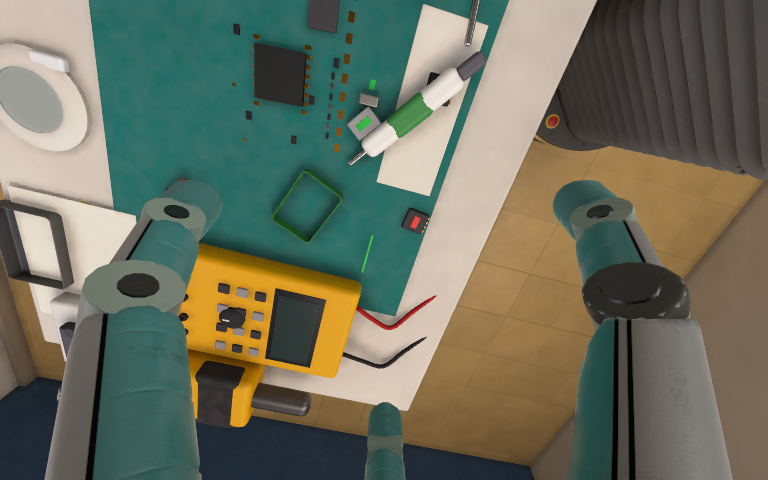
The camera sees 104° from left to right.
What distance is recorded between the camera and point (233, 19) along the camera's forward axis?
0.531 m

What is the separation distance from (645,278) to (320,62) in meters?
0.620

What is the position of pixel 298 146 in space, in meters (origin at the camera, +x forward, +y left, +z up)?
(0.621, 0.176, 0.192)

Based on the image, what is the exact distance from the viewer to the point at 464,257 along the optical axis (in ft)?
2.405

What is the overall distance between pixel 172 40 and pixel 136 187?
1.037 ft

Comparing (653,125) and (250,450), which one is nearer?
(653,125)

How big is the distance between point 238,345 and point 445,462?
2.149 m

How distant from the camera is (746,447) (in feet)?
4.058

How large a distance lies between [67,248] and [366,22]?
2.808ft

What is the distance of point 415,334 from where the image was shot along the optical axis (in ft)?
2.751

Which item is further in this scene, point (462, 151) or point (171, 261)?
point (462, 151)

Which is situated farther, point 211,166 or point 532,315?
point 532,315

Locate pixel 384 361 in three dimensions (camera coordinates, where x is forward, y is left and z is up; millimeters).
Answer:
(884, -1, -355)

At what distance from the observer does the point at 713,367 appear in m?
1.404

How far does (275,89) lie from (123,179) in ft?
1.320

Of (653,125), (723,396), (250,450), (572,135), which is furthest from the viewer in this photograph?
(250,450)

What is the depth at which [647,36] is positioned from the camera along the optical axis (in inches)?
23.73

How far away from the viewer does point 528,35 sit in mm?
539

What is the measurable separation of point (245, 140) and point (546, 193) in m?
1.328

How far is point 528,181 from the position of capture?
1.406 metres

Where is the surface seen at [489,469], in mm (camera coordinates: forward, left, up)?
(2257, -787, -1713)

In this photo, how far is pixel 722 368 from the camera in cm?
137.2

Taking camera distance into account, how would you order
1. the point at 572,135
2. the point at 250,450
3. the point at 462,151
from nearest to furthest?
the point at 462,151, the point at 572,135, the point at 250,450
